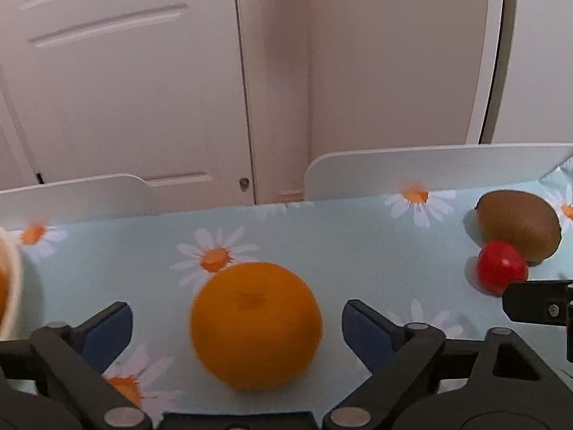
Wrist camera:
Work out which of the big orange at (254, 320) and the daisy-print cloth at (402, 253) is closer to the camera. Between the big orange at (254, 320) and the daisy-print cloth at (402, 253), the one that comes first in depth is the big orange.
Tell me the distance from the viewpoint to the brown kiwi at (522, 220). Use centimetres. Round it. Seen from the camera, the brown kiwi at (522, 220) lies at a depth of 19 cm.
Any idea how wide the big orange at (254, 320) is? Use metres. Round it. A grasp on the big orange at (254, 320) requires a jaw opening of about 0.06 m.
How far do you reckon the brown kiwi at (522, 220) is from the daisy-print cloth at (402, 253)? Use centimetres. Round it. As the crow flies, the brown kiwi at (522, 220) to the daisy-print cloth at (402, 253) is 8 cm.
